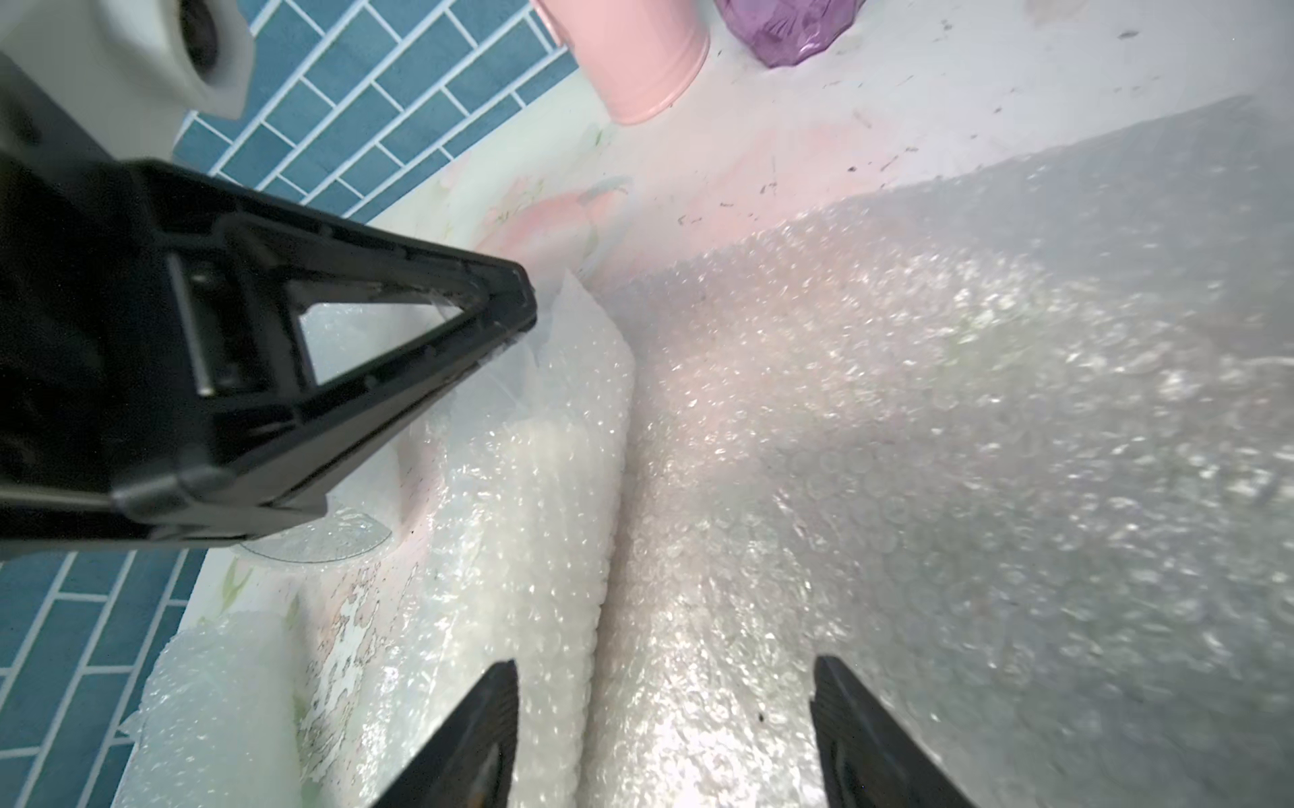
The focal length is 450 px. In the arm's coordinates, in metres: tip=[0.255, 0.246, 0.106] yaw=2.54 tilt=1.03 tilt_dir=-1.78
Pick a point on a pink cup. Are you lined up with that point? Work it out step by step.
Pink cup: pixel (640, 43)
Where the gripper would land if it went straight down: (791, 669)
Error right in the image ≈ -0.045 m
Error up in the image ≈ 0.352 m
Image right, in the arm's axes = (cos(yaw), sin(yaw)) = (cos(2.54), sin(2.54)) = (-0.824, 0.566)
Image up, in the arm's axes = (-sin(yaw), cos(yaw)) = (-0.566, -0.824)
Move = error right × image right + error up × image up = -0.045 × (-0.824, 0.566) + 0.352 × (-0.566, -0.824) = (-0.162, -0.316) m
Goal = tip + move = (0.255, 0.246) + (-0.162, -0.316) = (0.093, -0.070) m
Distance to move = √((-0.162)² + (-0.316)²) = 0.355 m
Lined up (within 0.02 m)? 0.355 ≥ 0.02, so no
